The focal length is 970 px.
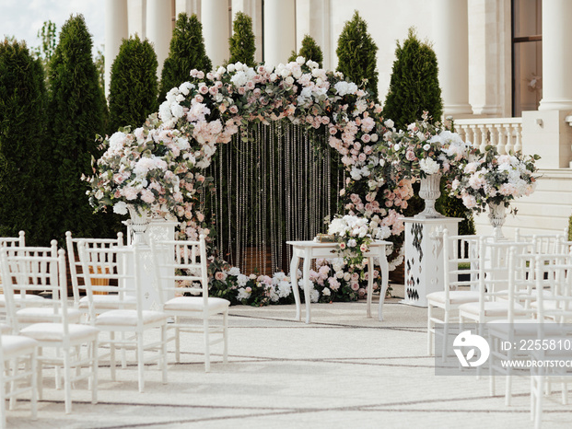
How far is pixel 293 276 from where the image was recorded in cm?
1189

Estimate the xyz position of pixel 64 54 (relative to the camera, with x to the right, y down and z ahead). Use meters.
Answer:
(-3.42, -2.46, 14.91)

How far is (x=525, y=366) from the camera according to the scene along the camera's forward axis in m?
8.74

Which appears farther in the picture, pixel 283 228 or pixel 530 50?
pixel 530 50

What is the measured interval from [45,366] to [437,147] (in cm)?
621

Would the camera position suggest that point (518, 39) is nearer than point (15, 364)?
No

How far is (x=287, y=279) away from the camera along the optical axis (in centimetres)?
1367

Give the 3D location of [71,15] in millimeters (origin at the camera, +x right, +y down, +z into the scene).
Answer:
(-3334, -3098, 15027)

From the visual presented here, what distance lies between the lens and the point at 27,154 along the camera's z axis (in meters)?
14.4

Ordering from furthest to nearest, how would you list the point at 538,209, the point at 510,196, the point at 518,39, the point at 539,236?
the point at 518,39
the point at 538,209
the point at 510,196
the point at 539,236

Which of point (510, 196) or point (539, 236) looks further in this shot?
point (510, 196)

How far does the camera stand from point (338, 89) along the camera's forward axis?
13.7m

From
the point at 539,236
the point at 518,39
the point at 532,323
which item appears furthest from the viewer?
the point at 518,39

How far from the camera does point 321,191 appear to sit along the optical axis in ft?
47.4

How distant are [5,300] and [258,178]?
282 inches

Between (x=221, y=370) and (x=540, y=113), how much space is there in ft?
34.2

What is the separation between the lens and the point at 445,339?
9.09 meters

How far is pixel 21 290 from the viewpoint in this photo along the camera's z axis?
821 centimetres

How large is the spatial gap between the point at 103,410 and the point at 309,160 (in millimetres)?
7575

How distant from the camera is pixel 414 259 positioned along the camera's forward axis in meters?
13.4

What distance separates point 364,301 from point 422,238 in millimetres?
1258

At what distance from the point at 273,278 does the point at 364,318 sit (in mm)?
2021

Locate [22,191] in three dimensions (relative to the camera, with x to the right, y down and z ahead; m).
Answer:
(-3.92, -0.35, 14.40)
